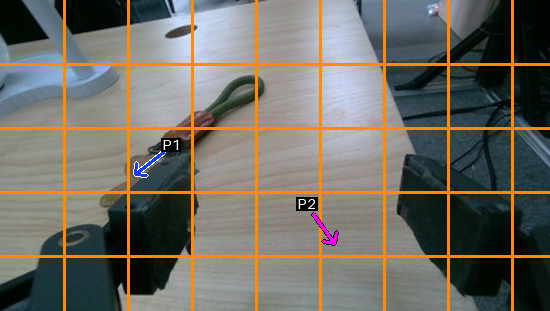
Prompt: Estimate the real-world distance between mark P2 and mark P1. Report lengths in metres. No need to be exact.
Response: I get 0.13 m.

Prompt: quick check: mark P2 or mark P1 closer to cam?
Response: Mark P2 is nearer the lens.

